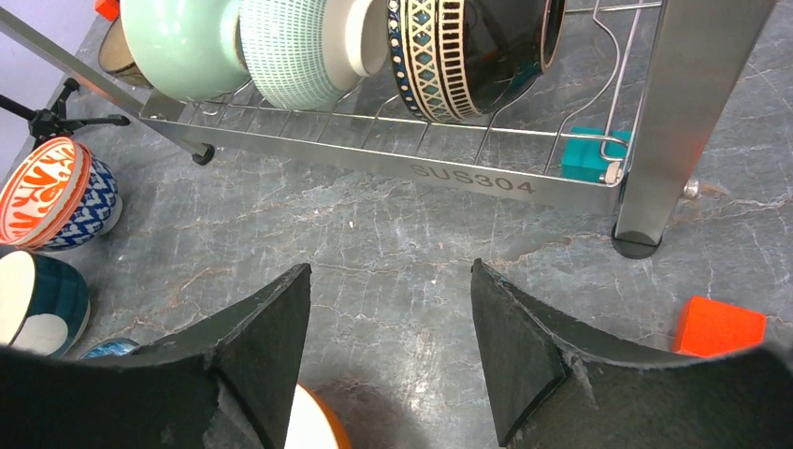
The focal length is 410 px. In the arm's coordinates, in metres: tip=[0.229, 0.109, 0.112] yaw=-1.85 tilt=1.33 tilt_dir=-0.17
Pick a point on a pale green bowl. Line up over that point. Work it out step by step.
Pale green bowl: at (180, 32)
Where the gripper would land: (466, 321)
Gap right in the picture ≈ -0.153 m
Gap up in the picture ≈ 0.185 m
Picture right, in the arm's axes = (cos(yaw), sin(yaw)) = (cos(-1.85), sin(-1.85)) = (-0.276, -0.961)
Picture up, in the arm's axes = (-sin(yaw), cos(yaw)) = (0.961, -0.276)
Move = gap right · picture right + gap up · picture up = -0.153 · (-0.276, -0.961) + 0.185 · (0.961, -0.276) = (0.220, 0.096) m
Target = tip + move = (0.229, 0.109) + (0.220, 0.096) = (0.449, 0.205) m
Distance to move = √(0.220² + 0.096²) = 0.240 m
Lined up before the move (within 0.02 m)? 0.240 ≥ 0.02, so no
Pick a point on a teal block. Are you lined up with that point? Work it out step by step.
Teal block: at (584, 166)
Where the gripper would land: (466, 321)
Gap right in the picture ≈ 0.077 m
Gap up in the picture ≈ 0.072 m
Picture right, in the arm's axes = (cos(yaw), sin(yaw)) = (cos(-1.85), sin(-1.85)) = (-0.276, -0.961)
Picture up, in the arm's axes = (-sin(yaw), cos(yaw)) = (0.961, -0.276)
Move = gap right · picture right + gap up · picture up = 0.077 · (-0.276, -0.961) + 0.072 · (0.961, -0.276) = (0.048, -0.094) m
Target = tip + move = (0.229, 0.109) + (0.048, -0.094) = (0.277, 0.015) m
Distance to move = √(0.048² + (-0.094)²) = 0.106 m
Lined up (within 0.02 m)? 0.106 ≥ 0.02, so no
